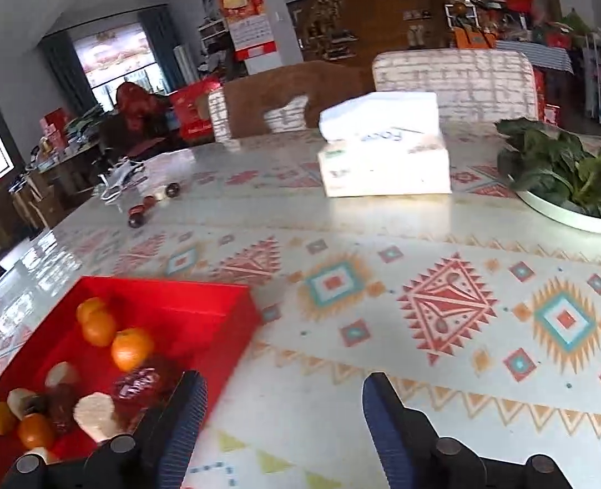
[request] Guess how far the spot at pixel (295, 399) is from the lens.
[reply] 191 mm
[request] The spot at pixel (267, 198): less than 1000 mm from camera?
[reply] yes
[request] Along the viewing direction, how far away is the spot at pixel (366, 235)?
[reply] 315 mm
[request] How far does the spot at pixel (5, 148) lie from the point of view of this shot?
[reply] 3483 mm
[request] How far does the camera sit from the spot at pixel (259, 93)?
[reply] 895 mm
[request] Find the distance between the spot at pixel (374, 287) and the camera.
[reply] 257 mm
